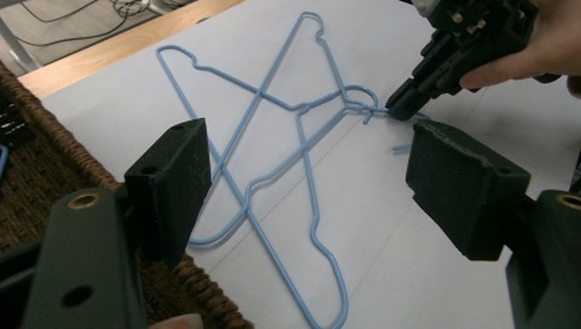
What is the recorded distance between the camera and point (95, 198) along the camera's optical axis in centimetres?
7.3

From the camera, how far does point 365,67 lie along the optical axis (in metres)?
0.391

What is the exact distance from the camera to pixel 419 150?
0.103 metres

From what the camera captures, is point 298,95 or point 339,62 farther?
point 339,62

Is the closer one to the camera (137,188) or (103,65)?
(137,188)

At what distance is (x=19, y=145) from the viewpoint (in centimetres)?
28.7

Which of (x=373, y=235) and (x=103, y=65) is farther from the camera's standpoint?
(x=103, y=65)

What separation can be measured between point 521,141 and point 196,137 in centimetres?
35.4

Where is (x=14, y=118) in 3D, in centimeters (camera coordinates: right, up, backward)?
(-26.9, 4.5, -28.8)

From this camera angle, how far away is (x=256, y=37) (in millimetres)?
429

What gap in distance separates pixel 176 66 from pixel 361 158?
0.262 metres

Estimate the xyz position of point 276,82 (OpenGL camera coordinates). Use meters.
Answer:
(-0.018, 0.100, -0.366)

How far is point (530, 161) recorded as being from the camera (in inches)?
11.78

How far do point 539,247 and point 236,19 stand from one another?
0.483 meters

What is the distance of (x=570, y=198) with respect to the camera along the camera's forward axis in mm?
70

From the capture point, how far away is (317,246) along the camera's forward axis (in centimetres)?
23.7

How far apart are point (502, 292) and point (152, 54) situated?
1.497ft
